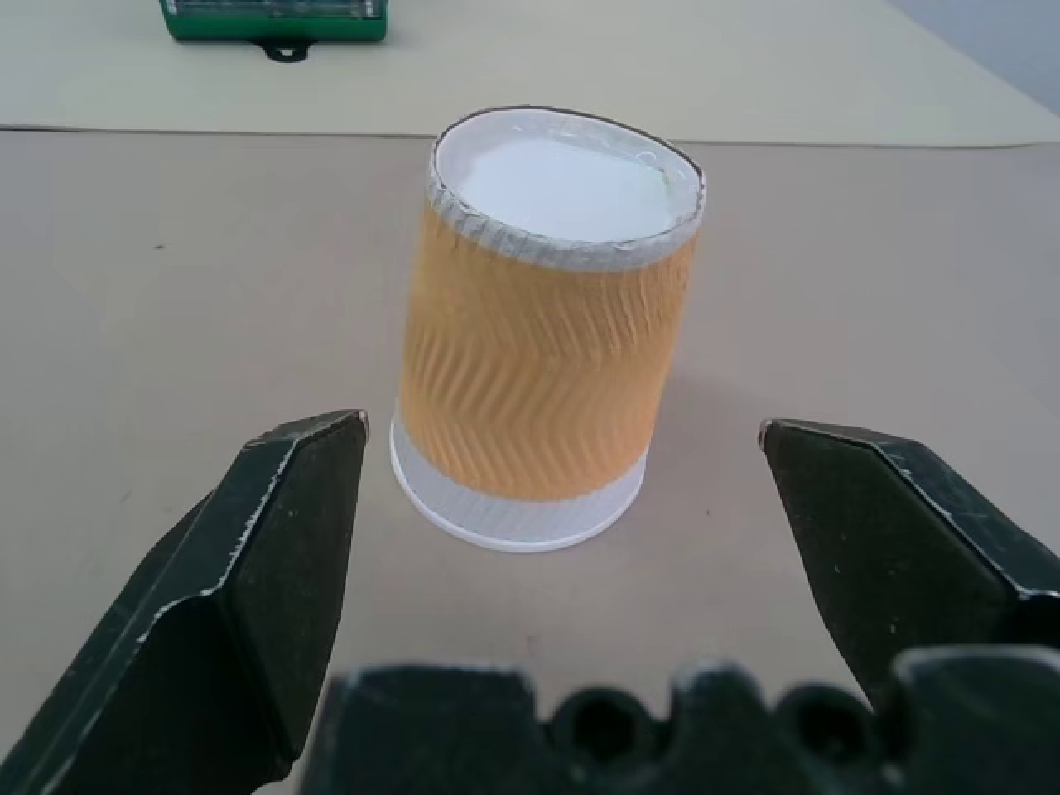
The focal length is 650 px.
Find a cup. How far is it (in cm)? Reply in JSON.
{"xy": [557, 348], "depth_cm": 14.2}
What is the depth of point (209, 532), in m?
0.062
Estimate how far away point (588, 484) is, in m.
0.174
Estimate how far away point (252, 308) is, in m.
0.221
